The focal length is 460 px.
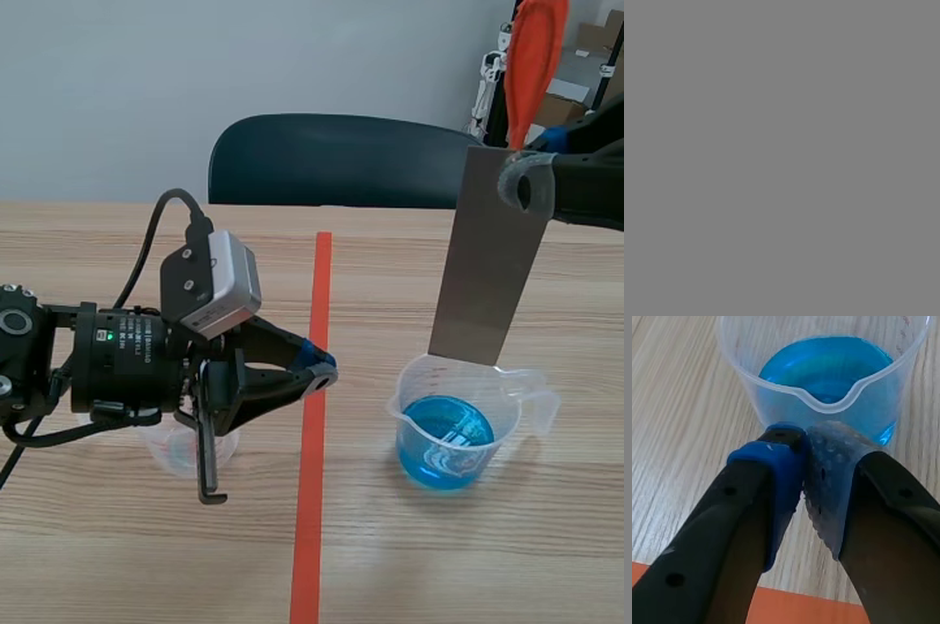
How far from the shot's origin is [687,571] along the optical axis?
0.069 metres

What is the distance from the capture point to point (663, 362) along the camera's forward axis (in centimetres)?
31.9

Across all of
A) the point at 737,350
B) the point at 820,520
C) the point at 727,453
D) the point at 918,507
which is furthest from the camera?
the point at 727,453

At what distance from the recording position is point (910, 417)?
26.8 cm

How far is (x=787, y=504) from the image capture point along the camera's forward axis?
0.379 feet

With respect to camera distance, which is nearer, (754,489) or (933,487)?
(754,489)

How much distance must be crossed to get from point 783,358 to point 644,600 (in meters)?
0.214

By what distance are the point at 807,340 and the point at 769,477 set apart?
181 mm

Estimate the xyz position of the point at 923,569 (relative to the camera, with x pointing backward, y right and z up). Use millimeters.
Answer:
(-79, 23, -17)

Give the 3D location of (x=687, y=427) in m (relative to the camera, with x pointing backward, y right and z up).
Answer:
(-0.286, -0.063, 0.027)

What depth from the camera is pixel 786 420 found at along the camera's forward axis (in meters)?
0.201

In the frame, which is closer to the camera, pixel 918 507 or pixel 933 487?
pixel 918 507

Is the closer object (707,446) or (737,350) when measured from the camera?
(737,350)

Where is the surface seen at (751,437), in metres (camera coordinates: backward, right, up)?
(-0.276, -0.021, 0.020)

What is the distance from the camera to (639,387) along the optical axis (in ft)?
1.018

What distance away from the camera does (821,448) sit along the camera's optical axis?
117 millimetres

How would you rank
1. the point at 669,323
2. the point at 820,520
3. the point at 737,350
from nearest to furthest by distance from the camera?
the point at 820,520, the point at 737,350, the point at 669,323

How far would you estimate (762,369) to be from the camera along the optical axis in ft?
0.846

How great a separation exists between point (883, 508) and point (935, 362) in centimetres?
22.3

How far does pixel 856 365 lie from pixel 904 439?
50mm

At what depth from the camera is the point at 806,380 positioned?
0.845ft

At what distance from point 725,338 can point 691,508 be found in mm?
99
